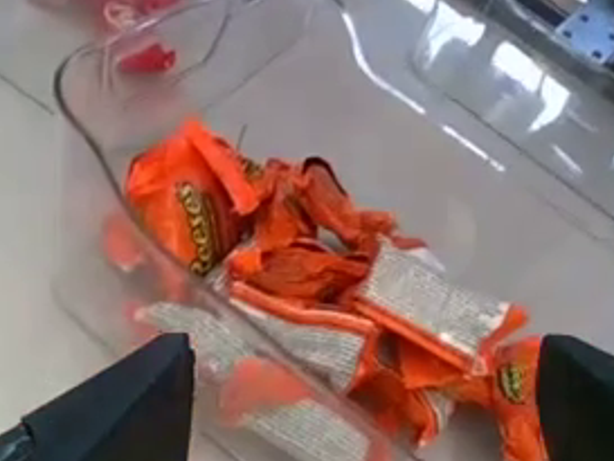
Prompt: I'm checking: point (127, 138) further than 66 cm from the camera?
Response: No.

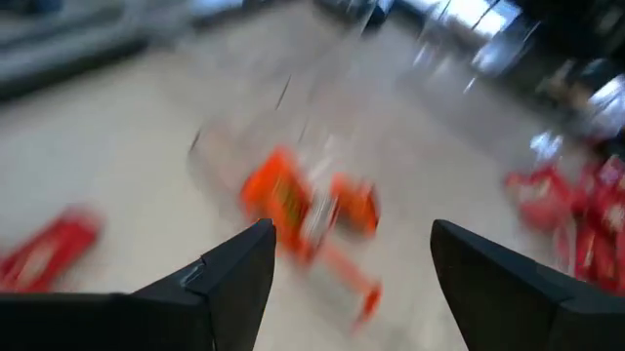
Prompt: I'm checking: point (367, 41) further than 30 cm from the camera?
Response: Yes.

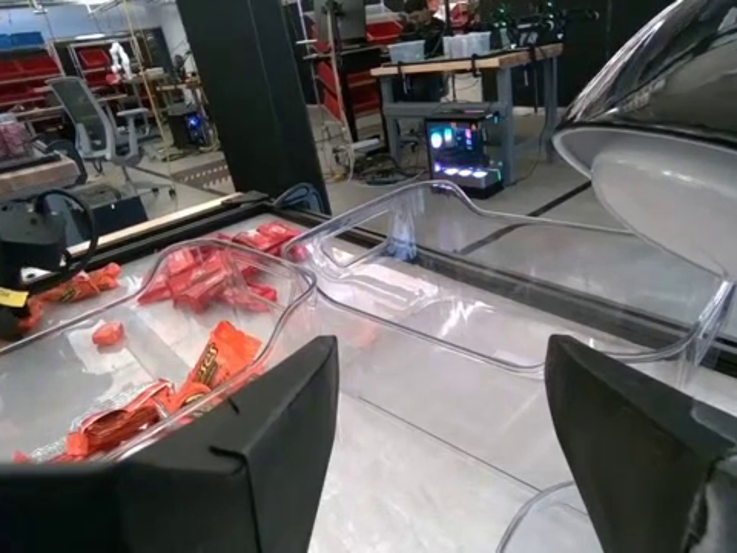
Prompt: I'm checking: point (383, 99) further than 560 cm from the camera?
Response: No.

